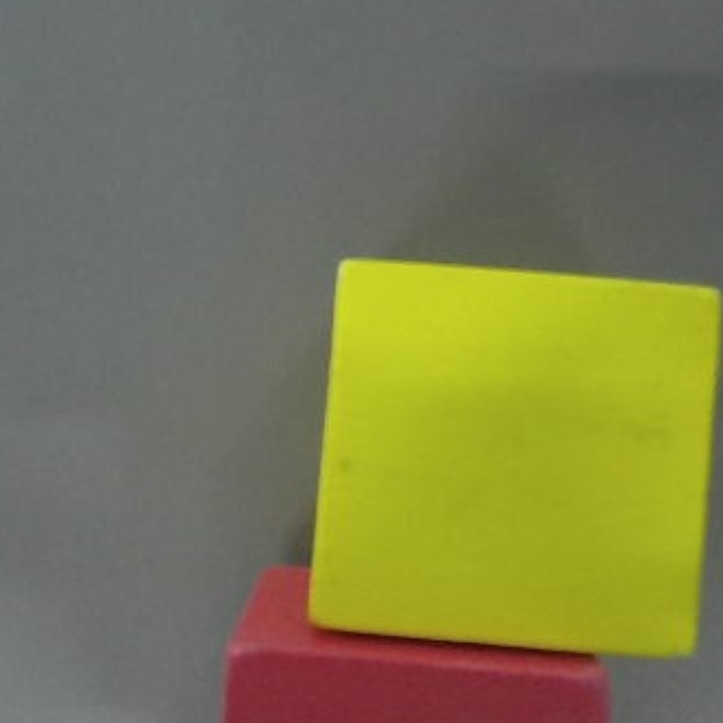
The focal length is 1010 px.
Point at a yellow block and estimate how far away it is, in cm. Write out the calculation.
Position in the image: (521, 414)
Edges: (325, 442), (707, 474)
Size in the image = sqrt((707 - 325)^2 + (474 - 442)^2) = 383 px
Real size ≈ 5.1 cm
Depth = focal length * real size / size in the image = 1010 * 5.1 / 383 = 13.4 cm
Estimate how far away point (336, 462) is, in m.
0.137
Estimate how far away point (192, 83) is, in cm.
18.9
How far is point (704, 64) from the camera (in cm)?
18.5
